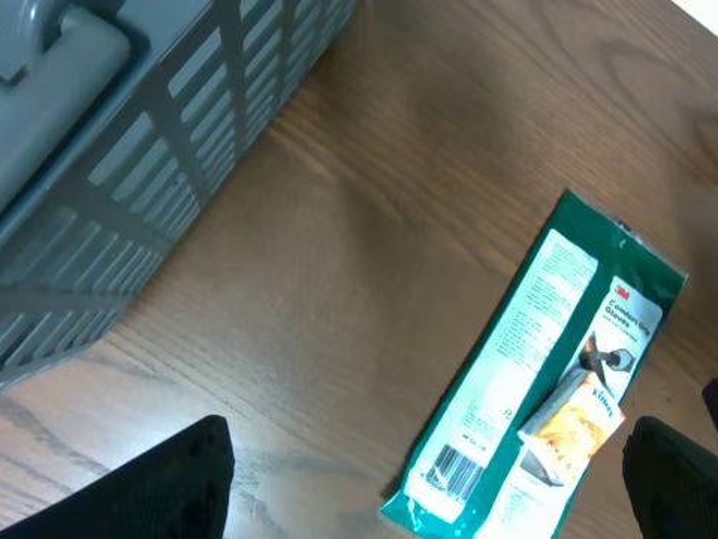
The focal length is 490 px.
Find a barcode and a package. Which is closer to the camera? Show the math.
Barcode: pixel (452, 478), depth ≈ 35.9 cm
Package: pixel (588, 298), depth ≈ 41.0 cm
Compare the depths: 35.9 < 41.0
Closer to the camera: barcode
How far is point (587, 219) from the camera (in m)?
0.428
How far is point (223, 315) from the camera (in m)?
0.342
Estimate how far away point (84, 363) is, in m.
0.315
